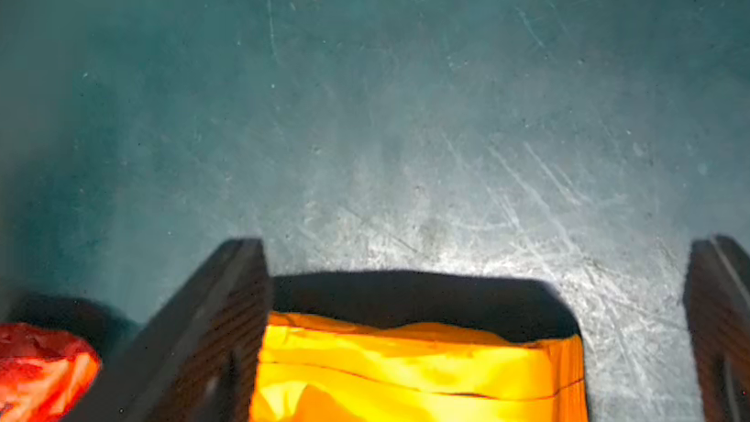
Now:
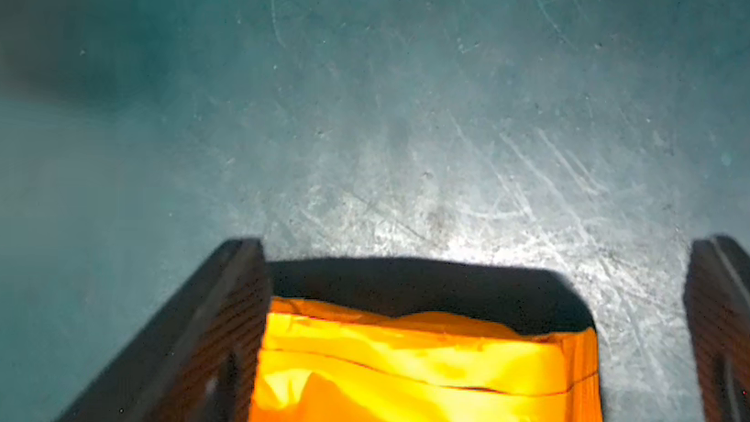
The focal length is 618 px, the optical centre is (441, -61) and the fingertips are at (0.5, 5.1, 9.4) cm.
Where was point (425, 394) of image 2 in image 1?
[417, 401]
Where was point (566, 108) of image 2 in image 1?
[551, 122]
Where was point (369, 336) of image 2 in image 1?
[362, 345]
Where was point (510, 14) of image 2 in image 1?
[497, 32]
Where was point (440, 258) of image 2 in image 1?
[432, 270]
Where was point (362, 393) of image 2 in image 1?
[356, 402]
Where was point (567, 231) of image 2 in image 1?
[553, 241]
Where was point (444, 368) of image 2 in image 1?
[435, 374]
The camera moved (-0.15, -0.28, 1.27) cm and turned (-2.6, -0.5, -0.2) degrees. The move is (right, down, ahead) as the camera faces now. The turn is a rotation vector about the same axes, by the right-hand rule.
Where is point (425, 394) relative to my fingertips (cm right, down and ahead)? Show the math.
Same point in image 1: (417, 401)
Lens distortion: small
With the camera's turn undone = (417, 401) rotated by (2.6, 0.5, 0.2) degrees = (422, 358)
Parallax in y = 358 - 394 = -36 px
Pixels from centre = 358 - (-61) = 419 px
Depth = (focal length * move down - pixels from centre * move ahead) / parallax = (618 * (-0.28) - 419 * 1.27) / (-36) = (-173.04 - 532.13) / (-36) = -705.17 / (-36) = 19.6 cm
Right of the camera ~ -0.5 cm
Down from the camera ~ 13.5 cm
From the fingertips = (right, down, depth) - fingertips = (-0.5, 13.5, 19.6) - (0.5, 5.1, 9.4) = (-1.0, 8.4, 10.2) cm
Would the fingertips close on that exact spot? no
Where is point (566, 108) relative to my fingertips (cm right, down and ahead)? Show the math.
Same point in image 1: (551, 122)
Lens distortion: small, but non-square pixels can throw off triangulation
Depth by eye ~ 20.7 cm
Right of the camera ~ 4.2 cm
Down from the camera ~ 5.3 cm
From the fingertips = (right, down, depth) - fingertips = (4.2, 5.3, 20.7) - (0.5, 5.1, 9.4) = (3.7, 0.2, 11.3) cm
Would the fingertips close on that exact spot? no
